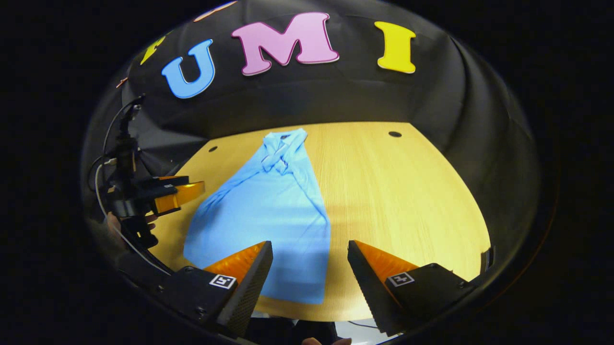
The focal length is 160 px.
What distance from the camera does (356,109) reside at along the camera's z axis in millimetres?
580

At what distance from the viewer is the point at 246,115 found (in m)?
0.616

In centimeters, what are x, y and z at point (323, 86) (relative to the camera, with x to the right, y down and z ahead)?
(6.0, -39.3, 49.5)

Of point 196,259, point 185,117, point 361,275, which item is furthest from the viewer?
point 185,117

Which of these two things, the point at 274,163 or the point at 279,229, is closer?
the point at 279,229

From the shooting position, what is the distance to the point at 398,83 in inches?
16.84

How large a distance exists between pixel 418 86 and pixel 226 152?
2.934ft

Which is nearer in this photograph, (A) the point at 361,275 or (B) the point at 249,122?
(A) the point at 361,275

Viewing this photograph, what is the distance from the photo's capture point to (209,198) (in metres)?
0.348

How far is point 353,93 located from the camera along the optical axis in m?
0.509

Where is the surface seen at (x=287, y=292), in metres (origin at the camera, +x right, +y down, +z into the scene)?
(-0.031, 0.203, 0.172)

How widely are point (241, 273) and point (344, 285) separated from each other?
0.174 meters

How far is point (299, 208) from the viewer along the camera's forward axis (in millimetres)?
306

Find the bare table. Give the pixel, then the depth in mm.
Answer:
[407,206], 257 mm

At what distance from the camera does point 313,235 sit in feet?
0.829

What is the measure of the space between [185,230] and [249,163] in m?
0.301

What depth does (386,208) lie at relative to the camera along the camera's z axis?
0.266 m

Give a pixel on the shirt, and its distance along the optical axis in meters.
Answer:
[268,211], 0.310 meters

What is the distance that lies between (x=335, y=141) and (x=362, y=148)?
103 mm
